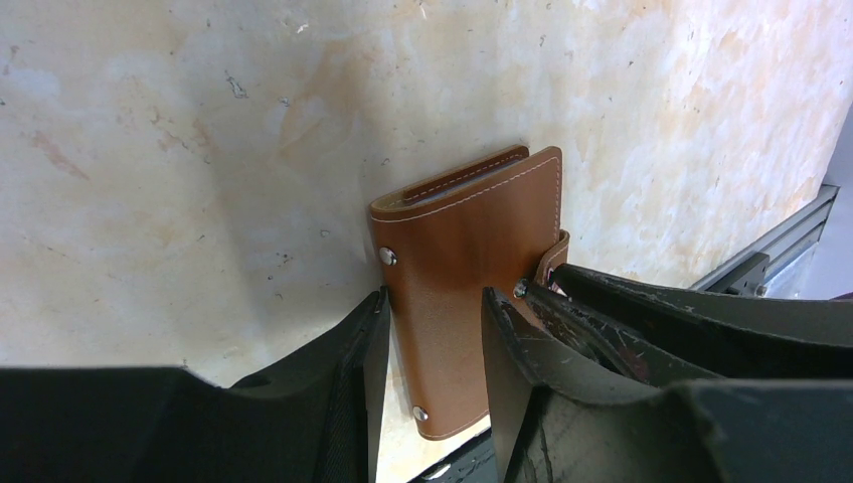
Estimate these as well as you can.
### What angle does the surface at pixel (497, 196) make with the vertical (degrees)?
88

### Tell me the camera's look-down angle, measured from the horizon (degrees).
48

